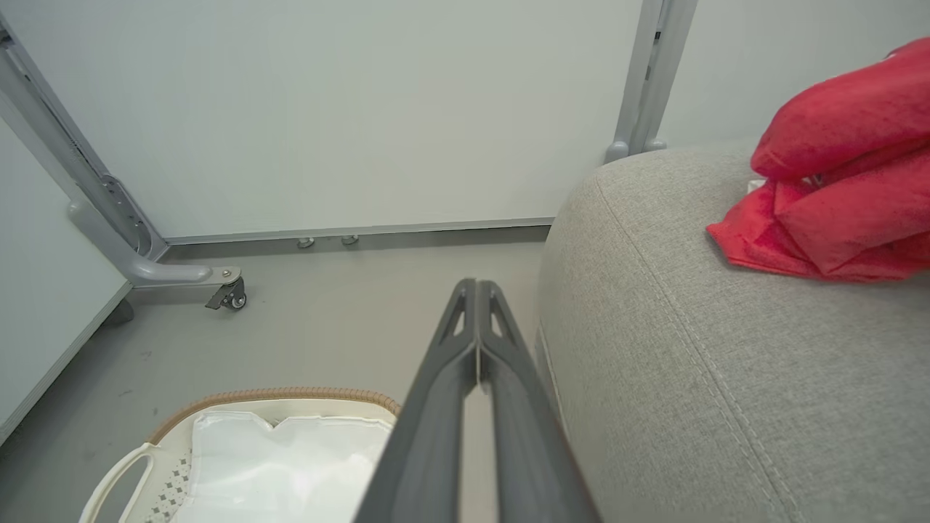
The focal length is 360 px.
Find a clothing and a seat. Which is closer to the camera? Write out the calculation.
Clothing: pixel (835, 197), depth ≈ 19.2 cm
Seat: pixel (690, 349), depth ≈ 21.8 cm
Compare the depths: 19.2 < 21.8
Closer to the camera: clothing
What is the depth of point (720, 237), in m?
0.24
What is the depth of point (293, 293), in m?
0.73
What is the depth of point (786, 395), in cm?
17.7
